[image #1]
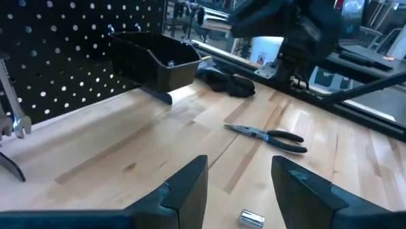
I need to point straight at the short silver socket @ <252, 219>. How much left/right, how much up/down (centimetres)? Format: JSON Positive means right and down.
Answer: {"right_cm": 2.7, "down_cm": 13.5}
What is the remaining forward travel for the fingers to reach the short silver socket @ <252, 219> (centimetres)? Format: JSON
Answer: {"result_cm": 10.8}
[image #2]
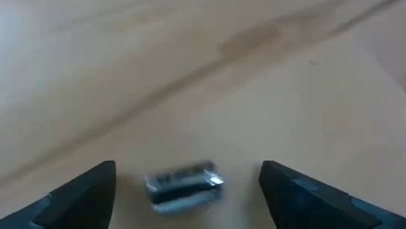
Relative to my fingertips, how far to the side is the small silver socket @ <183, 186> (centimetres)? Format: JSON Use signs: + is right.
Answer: {"right_cm": -0.3}
